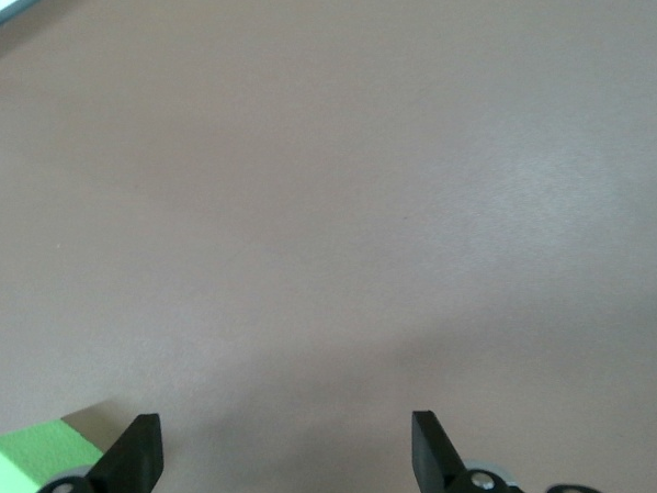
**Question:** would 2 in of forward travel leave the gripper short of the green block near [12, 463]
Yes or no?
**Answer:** Yes

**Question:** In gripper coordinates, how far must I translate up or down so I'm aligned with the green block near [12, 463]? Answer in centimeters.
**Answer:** Move 7.1 cm down.

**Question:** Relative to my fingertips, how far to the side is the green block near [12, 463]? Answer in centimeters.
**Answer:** 17.1 cm to the left or so.

